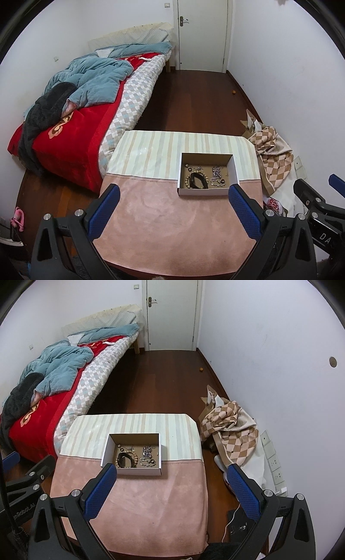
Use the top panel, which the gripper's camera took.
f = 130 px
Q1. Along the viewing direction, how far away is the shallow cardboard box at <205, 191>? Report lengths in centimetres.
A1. roughly 35.8cm

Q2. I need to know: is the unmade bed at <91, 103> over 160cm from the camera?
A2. no

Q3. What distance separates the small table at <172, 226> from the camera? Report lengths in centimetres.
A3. roughly 33.9cm

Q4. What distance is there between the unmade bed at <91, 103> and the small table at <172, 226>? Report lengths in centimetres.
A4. roughly 75.7cm

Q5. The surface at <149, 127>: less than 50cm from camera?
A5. no

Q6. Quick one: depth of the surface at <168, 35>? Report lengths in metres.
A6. roughly 1.483m

